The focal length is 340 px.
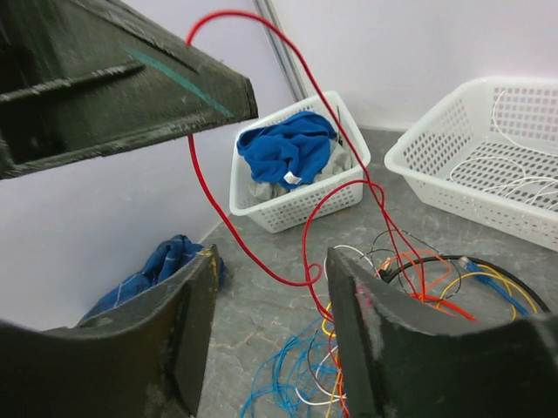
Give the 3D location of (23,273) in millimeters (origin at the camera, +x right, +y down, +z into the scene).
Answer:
(-473, 119, 626)

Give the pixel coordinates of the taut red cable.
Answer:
(234, 232)

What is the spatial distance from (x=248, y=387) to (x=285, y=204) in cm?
28.8

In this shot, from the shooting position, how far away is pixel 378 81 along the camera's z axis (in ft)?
2.429

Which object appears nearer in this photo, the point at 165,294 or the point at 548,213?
the point at 165,294

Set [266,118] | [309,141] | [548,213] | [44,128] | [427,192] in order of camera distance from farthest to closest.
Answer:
[266,118] > [309,141] > [427,192] > [548,213] > [44,128]

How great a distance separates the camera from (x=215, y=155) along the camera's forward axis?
2.707ft

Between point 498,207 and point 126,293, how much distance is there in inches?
24.98

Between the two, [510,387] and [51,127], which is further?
[51,127]

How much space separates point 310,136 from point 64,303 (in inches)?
23.58

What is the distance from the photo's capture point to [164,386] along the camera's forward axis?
0.261 feet

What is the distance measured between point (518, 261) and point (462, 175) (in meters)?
0.186

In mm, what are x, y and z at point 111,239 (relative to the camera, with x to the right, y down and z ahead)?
(-350, 63, 713)

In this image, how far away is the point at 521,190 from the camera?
50.9cm

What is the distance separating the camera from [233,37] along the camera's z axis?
30.58 inches

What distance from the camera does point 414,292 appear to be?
0.466 metres

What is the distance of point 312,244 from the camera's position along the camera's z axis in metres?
0.618

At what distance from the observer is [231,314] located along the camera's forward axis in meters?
0.578
